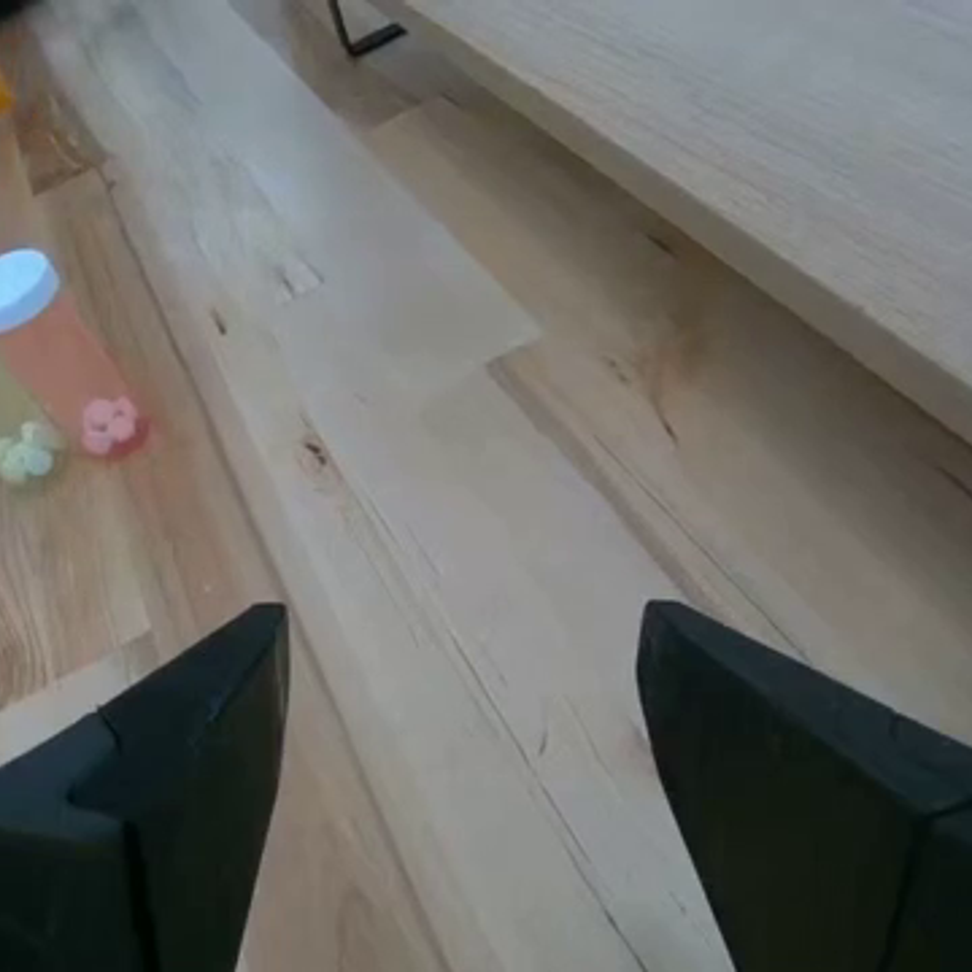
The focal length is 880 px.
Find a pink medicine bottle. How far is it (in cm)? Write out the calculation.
Location: (14, 301)
Endpoints: (23, 380), (93, 335)
Size in the image = sqrt((93 - 23)^2 + (380 - 335)^2) = 83 px
True size ≈ 2.3 cm
Depth = focal length * true size / size in the image = 880 * 2.3 / 83 = 24.4 cm
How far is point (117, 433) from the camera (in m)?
0.261
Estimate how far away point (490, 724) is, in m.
0.182
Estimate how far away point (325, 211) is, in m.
0.323
